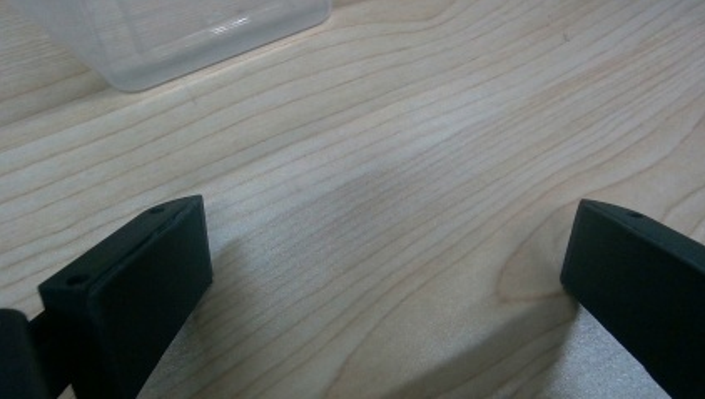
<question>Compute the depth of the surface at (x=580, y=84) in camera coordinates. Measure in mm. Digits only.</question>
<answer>127</answer>
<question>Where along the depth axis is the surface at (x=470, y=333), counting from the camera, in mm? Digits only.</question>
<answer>92</answer>
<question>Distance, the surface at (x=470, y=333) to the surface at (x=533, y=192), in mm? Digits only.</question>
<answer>47</answer>
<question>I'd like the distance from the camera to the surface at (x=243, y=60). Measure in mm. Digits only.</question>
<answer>129</answer>
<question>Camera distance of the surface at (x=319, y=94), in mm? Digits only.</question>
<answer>123</answer>
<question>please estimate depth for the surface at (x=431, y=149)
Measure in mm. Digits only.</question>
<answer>115</answer>
